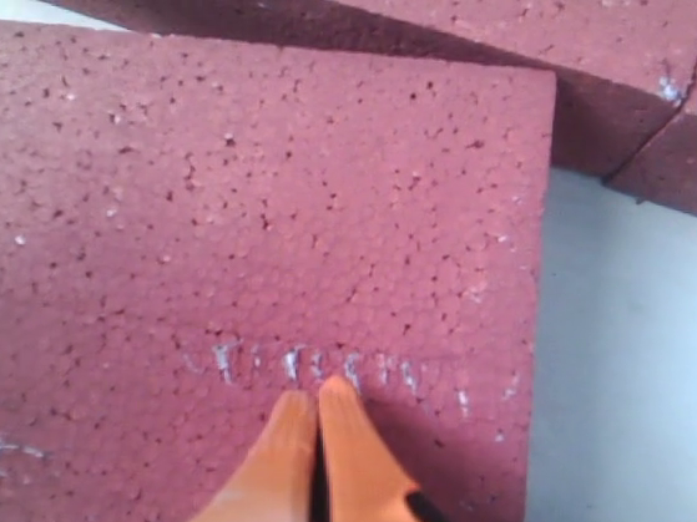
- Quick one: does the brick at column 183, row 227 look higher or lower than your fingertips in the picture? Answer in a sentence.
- The brick at column 183, row 227 is higher in the picture.
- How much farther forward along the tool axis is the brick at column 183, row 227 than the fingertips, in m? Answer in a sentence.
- For the fingertips to be even with the brick at column 183, row 227, the arm must advance 0.026 m.
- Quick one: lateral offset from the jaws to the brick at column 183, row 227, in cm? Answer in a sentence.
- To be in line with the brick at column 183, row 227, the fingertips should slide 2.9 cm to the left.
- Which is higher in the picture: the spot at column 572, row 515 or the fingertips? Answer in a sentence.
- The fingertips are higher in the picture.
